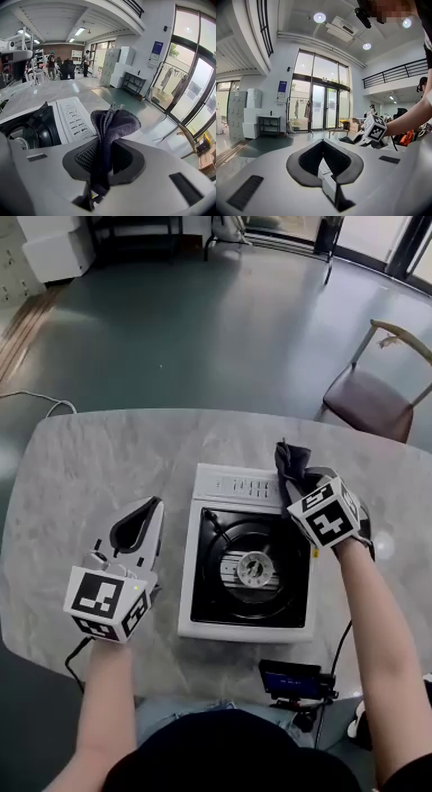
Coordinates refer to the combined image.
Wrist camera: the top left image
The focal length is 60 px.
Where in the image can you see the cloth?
[112,121]

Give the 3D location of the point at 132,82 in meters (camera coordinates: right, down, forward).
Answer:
(0.944, -0.967, 2.257)

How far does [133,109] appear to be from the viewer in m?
1.651

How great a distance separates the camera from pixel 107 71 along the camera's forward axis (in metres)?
2.709

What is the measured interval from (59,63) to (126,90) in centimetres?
382.2

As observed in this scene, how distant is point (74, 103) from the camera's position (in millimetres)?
181

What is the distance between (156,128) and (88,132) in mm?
1703

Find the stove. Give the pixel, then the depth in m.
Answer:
[70,115], 0.146 m

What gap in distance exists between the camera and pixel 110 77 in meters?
2.644

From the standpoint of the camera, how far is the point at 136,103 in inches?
75.51

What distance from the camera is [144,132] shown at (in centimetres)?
116.1

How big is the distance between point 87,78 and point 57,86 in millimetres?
3508

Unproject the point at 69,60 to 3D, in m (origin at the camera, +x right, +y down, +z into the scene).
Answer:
(-1.238, -1.511, 1.547)

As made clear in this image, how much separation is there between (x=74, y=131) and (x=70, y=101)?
0.352ft

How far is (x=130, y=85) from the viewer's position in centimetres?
241.2

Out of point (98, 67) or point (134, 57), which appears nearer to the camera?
point (134, 57)

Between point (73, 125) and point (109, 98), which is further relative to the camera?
point (109, 98)

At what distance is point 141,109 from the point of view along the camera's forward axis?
5.698ft
